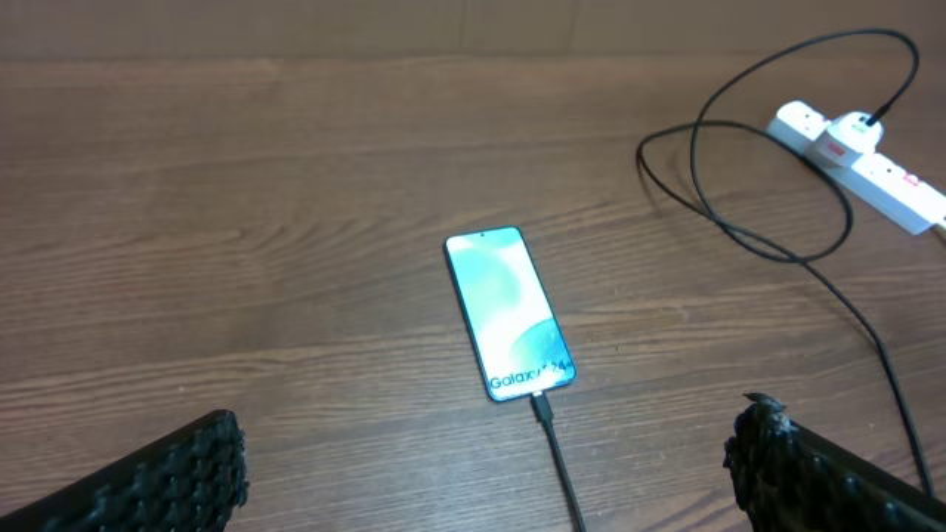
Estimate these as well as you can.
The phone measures 7.4 cm across.
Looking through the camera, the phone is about 39.1 cm away.
